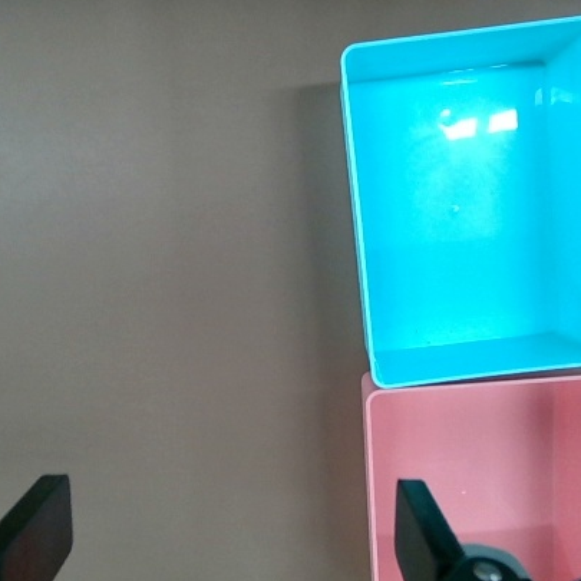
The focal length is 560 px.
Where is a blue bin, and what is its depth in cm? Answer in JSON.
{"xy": [479, 137], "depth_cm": 59.7}
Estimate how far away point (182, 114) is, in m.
0.599
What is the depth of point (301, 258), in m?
0.617
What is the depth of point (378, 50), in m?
0.509
